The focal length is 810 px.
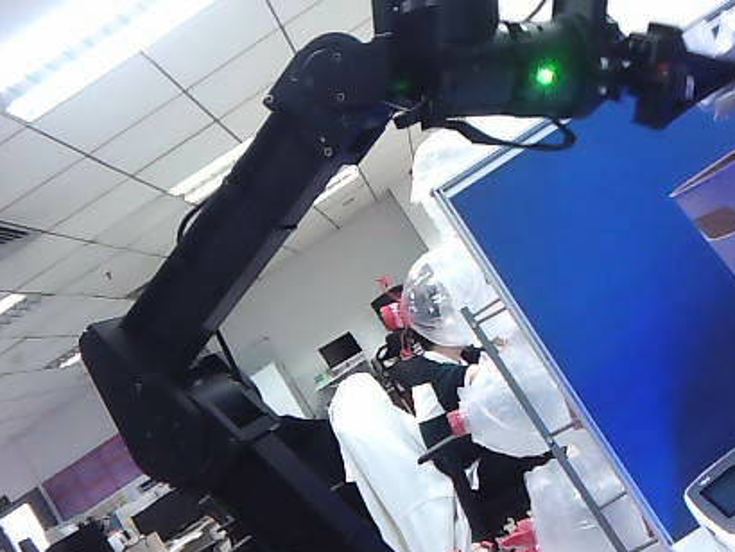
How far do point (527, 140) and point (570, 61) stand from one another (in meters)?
0.425

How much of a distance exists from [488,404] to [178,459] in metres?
1.367

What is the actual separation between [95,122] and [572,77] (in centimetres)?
326.2

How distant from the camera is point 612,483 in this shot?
180.1 cm

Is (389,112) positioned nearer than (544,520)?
Yes

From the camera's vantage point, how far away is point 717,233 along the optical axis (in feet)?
1.666

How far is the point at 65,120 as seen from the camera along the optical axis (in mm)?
3296

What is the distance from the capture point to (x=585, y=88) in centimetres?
46.4

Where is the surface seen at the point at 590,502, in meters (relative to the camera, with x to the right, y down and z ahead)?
(0.484, 0.491, 1.778)

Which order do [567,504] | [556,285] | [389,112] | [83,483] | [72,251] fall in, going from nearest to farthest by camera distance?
[389,112], [556,285], [567,504], [72,251], [83,483]

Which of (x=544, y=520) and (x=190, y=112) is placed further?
(x=190, y=112)

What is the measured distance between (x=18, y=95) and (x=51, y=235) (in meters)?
1.336

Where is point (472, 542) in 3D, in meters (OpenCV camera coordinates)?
(0.320, 0.810, 2.504)

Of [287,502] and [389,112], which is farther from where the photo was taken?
[287,502]

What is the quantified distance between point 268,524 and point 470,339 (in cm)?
144.2

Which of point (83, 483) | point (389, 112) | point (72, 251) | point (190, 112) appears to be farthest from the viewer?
point (83, 483)

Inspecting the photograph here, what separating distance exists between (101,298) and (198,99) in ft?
7.117

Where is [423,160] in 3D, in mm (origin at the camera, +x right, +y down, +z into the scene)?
(137, -282, 1971)

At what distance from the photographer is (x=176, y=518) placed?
452.4 centimetres

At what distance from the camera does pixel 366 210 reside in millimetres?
5062

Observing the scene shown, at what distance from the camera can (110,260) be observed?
194.24 inches

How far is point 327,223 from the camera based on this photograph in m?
5.105

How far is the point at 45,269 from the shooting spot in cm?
449.3
